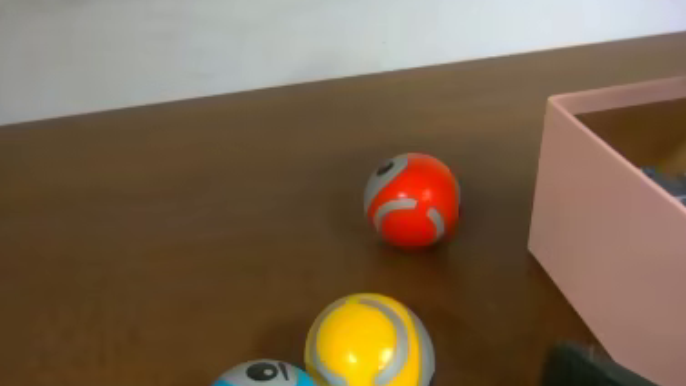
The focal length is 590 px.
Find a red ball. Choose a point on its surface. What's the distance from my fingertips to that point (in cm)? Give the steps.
Where the fingertips would meet: at (259, 376), depth ≈ 9.5 cm
Red ball: at (413, 190), depth ≈ 34.8 cm
Forward = object depth − fingertip depth = 34.8 − 9.5 = 25.3 cm
Right of the fingertips ≈ 8.8 cm
Down from the fingertips ≈ -2.0 cm
Straight-line distance = √(forward² + right² + down²) = √(25.3² + 8.8² + (-2.0)²) = 26.9 cm
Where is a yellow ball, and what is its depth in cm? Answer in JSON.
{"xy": [368, 341], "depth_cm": 24.8}
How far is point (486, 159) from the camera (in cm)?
45.2
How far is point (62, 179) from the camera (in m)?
0.513
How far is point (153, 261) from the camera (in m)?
0.399
